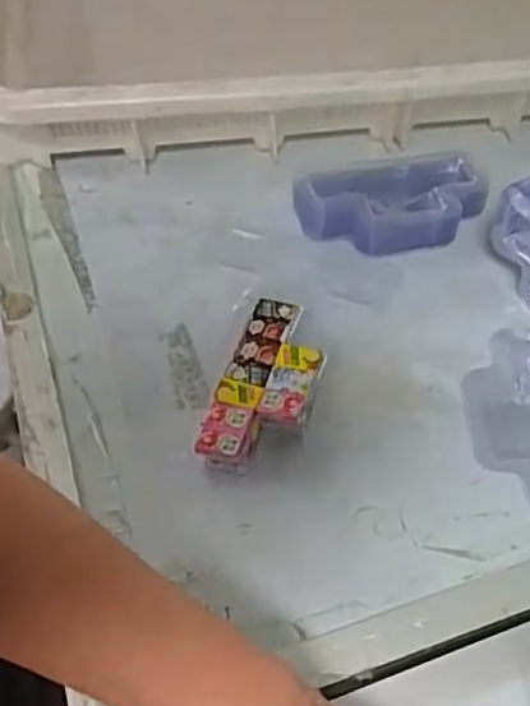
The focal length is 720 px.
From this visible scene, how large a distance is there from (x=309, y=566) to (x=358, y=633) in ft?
0.153

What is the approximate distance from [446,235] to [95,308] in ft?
0.819

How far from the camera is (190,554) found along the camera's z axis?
1.282 feet

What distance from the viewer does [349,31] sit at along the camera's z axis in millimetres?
756

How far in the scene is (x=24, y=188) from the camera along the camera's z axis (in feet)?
1.952

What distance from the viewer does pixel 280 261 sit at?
1.745 ft

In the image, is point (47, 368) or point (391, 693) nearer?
point (391, 693)

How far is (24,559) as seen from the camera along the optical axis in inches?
10.34

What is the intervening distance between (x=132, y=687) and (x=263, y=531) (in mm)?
137

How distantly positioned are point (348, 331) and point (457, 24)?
0.439 meters

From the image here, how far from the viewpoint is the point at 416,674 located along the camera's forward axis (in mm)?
335

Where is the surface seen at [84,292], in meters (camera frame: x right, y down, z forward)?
(-0.120, -0.038, 0.525)

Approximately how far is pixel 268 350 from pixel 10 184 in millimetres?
272

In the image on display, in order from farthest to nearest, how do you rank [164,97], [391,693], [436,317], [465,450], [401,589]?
[164,97]
[436,317]
[465,450]
[401,589]
[391,693]

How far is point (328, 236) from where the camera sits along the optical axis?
1.772ft

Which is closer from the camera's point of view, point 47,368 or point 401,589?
point 401,589

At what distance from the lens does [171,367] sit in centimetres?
47.8

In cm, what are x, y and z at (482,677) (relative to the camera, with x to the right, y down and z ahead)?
(10.7, 16.1, 33.2)

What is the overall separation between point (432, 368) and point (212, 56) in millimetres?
411

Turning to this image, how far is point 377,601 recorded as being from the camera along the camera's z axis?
0.365 meters

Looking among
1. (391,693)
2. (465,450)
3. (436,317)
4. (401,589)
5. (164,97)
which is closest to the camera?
(391,693)

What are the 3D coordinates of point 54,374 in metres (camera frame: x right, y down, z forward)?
(-0.131, 0.016, 0.483)
